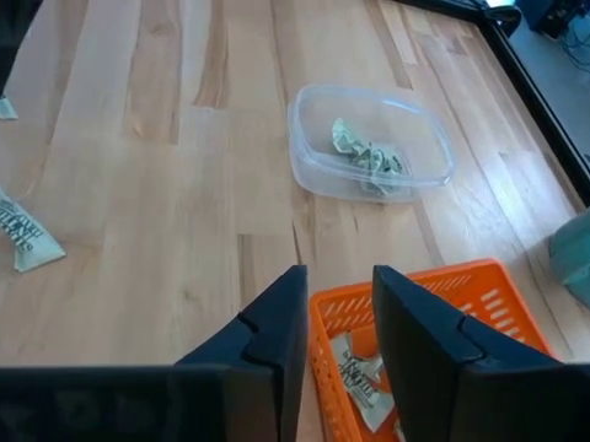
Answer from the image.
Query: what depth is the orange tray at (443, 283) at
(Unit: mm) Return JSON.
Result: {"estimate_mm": 269}
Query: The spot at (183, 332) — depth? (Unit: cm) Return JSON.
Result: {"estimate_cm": 24.8}
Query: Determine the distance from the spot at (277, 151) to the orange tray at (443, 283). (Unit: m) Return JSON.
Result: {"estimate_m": 0.175}
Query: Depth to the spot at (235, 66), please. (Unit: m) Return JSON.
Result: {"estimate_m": 0.396}
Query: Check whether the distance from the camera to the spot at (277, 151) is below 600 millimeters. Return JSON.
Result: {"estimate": true}
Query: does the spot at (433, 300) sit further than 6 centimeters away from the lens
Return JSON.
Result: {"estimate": true}
